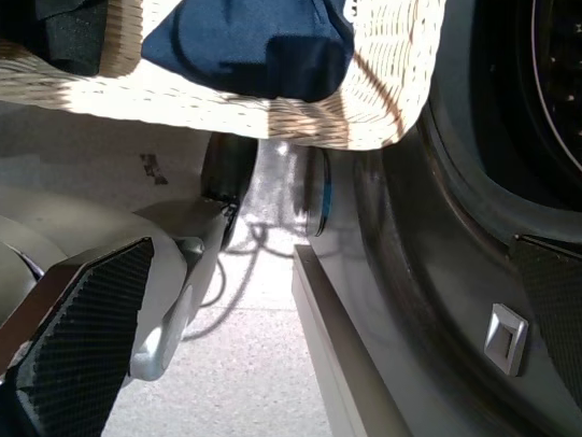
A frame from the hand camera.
<question>Depth reading at the navy garment at pixel 256,17 (centimetres)? Return JSON.</question>
<answer>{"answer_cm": 22.7}</answer>
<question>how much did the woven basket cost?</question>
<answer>can't tell from a photo.</answer>
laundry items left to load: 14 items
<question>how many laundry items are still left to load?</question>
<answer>14 items</answer>
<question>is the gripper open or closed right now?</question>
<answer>it's open, with its fingers wide apart.</answer>
<question>Distance between the spot at 342,115 and the spot at 192,1 please
Report lengths in centimetres. Return JSON.</question>
<answer>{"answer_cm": 10.5}</answer>
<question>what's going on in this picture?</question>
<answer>a gripper with dark ridged fingers is in front of what looks like a front-loading washer or dryer, with a woven basket holding dark cloth nearby.</answer>
